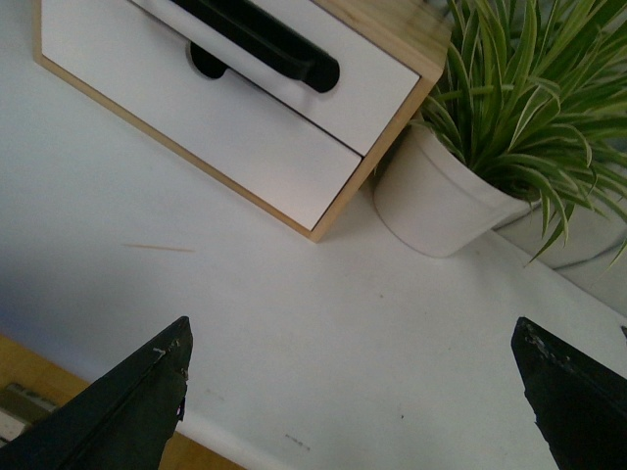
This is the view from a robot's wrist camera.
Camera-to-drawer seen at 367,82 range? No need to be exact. ~0.30 m
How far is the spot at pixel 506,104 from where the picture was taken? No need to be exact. ~0.38 m
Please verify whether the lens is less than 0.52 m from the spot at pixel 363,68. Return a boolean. True
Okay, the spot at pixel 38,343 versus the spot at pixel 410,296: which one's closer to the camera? The spot at pixel 38,343
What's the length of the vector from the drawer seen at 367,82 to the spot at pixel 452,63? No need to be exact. ~0.15 m
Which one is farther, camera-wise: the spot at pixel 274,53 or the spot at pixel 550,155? The spot at pixel 550,155
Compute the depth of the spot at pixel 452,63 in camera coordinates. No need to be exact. ~0.40 m
